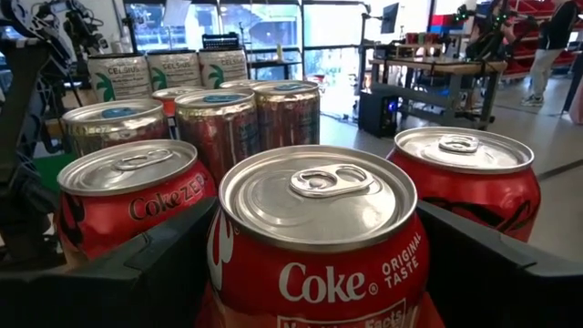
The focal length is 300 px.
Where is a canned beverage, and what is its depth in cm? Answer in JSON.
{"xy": [319, 245], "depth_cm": 6.5}
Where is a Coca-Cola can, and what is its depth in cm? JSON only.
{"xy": [106, 124], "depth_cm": 15.0}
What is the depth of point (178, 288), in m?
0.073
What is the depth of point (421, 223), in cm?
8.7
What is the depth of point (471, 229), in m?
0.077
